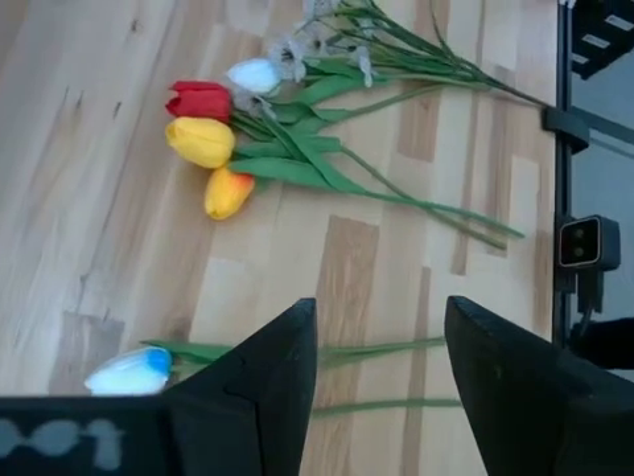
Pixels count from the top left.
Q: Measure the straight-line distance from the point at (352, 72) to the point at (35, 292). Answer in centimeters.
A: 31.1 cm
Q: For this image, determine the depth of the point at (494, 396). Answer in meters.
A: 0.077 m
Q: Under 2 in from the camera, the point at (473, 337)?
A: no
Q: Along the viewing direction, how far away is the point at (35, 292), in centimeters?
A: 30.3 cm
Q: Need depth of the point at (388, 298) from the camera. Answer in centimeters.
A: 36.0 cm
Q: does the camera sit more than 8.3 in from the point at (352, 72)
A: yes
